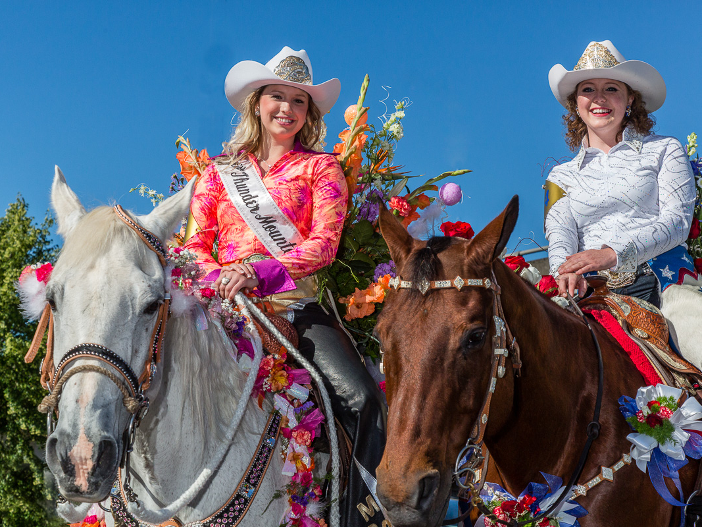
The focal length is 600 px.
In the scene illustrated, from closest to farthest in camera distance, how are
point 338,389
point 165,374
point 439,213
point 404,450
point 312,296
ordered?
point 404,450 < point 165,374 < point 338,389 < point 312,296 < point 439,213

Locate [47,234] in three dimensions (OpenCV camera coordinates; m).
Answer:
(-12.04, -1.16, 24.07)

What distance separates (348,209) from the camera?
4883mm

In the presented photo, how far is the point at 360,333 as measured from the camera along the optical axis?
462 cm

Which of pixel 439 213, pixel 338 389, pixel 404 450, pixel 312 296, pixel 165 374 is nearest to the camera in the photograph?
pixel 404 450

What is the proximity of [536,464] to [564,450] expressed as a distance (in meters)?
0.18

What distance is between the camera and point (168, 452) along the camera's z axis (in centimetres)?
296

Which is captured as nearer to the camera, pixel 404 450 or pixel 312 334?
pixel 404 450

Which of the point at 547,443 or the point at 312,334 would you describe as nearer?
the point at 547,443

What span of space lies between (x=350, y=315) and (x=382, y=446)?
115 centimetres

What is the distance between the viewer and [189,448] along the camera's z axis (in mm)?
3031

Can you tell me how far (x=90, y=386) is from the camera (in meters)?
2.40

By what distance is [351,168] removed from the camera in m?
5.00

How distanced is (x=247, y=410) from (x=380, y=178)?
2.49m

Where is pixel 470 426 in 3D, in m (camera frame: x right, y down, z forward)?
(0.52, 0.70, 2.61)

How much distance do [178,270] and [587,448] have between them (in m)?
2.26

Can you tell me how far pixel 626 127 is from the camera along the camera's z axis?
14.7ft

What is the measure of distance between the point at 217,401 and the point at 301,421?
0.48m

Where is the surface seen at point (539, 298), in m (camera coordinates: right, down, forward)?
(1.03, 0.19, 3.29)

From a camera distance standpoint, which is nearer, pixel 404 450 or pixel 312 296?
pixel 404 450

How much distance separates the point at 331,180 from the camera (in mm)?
4349

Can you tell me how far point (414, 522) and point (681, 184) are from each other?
3107 millimetres

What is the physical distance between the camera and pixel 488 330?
106 inches
